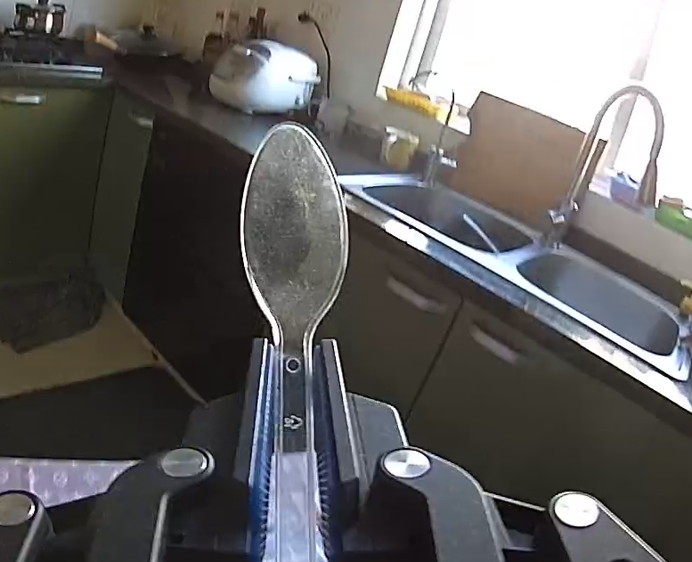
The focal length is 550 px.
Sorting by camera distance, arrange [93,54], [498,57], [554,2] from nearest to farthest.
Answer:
[554,2], [498,57], [93,54]

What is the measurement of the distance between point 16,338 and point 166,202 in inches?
26.29

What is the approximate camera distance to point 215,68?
1.55 meters

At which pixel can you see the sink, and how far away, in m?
[527,256], 1.066 m

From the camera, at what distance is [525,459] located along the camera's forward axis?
86.3cm

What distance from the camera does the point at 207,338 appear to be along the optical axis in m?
1.41

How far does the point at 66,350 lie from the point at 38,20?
1089 millimetres

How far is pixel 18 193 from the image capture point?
147.7 cm

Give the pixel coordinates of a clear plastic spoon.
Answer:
[292,220]

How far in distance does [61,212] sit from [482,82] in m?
1.40

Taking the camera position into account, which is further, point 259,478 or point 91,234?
point 91,234

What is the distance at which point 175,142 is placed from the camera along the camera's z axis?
135.9cm

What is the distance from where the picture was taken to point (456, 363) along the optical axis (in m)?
0.93

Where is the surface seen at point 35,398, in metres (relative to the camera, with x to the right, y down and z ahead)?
(-0.842, 0.345, 1.313)

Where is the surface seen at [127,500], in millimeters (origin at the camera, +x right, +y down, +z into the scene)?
(-30, 32, 68)

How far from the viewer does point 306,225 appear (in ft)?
0.47

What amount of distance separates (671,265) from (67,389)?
63.97 inches

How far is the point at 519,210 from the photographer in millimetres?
1310

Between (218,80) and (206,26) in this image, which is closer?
(218,80)
